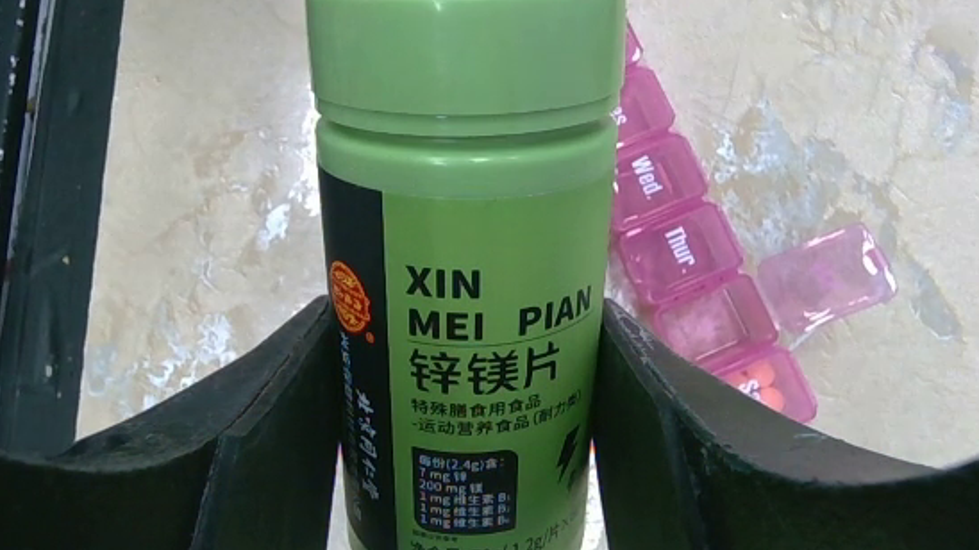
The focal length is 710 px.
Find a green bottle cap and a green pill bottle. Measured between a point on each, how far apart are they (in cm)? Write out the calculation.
Green bottle cap: pixel (490, 56), depth: about 9.0 cm
Green pill bottle: pixel (467, 93), depth: about 9.1 cm
Difference in the image plane: about 0.5 cm
Depth difference = 9.1 - 9.0 = 0.1 cm
Straight-line distance = sqrt(difference in the image plane^2 + depth difference^2) = sqrt(0.5^2 + 0.1^2) = 0.5 cm
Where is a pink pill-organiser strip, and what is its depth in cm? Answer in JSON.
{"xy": [681, 254], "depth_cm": 25.0}
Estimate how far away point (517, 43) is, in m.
0.09
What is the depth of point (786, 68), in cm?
28.6
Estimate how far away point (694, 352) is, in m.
0.26
